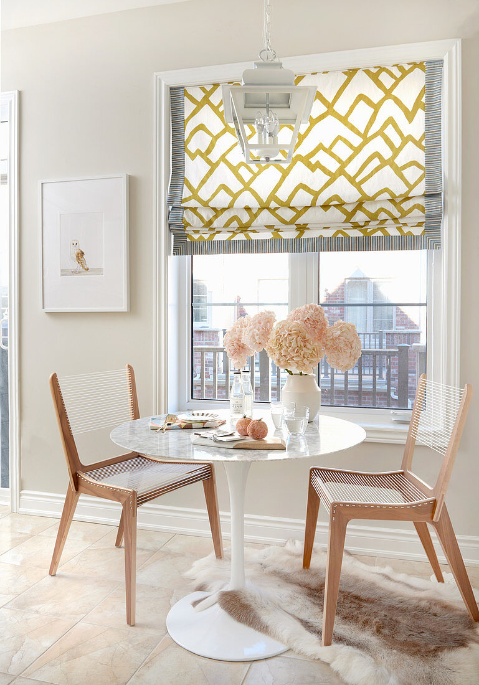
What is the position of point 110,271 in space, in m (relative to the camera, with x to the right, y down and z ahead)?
(-0.69, -0.38, 2.81)

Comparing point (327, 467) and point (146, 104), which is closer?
point (327, 467)

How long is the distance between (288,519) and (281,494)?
0.13 m

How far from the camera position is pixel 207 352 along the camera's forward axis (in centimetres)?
289

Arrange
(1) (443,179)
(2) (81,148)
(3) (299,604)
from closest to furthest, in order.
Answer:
(3) (299,604), (1) (443,179), (2) (81,148)

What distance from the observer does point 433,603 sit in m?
2.03

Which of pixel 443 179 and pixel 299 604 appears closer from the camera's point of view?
pixel 299 604

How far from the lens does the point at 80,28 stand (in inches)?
112

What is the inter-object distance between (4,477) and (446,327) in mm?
2705

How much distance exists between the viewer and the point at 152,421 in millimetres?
2076

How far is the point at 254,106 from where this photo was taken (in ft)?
4.82

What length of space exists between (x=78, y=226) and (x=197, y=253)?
685mm

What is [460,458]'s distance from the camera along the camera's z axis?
242cm

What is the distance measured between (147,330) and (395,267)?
1315 millimetres

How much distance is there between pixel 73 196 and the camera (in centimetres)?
285

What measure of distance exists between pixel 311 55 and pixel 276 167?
54cm

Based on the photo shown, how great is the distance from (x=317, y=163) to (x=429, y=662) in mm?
2094

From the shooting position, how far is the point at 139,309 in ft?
9.18

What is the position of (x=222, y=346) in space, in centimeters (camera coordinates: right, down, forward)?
(-9, 2, 287)

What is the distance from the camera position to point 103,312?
112 inches

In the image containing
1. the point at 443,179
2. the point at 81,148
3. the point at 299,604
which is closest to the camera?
the point at 299,604

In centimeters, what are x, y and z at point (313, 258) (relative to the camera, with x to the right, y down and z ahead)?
(38, -43, 267)
